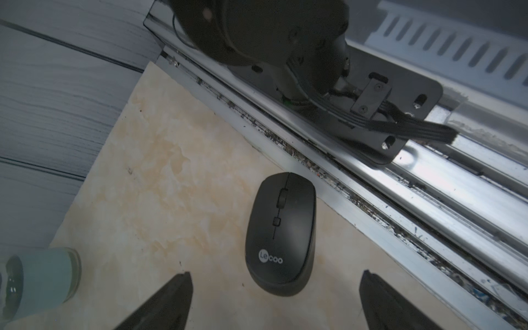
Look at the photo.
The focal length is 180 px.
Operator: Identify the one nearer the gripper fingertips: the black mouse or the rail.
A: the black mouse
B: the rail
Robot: A
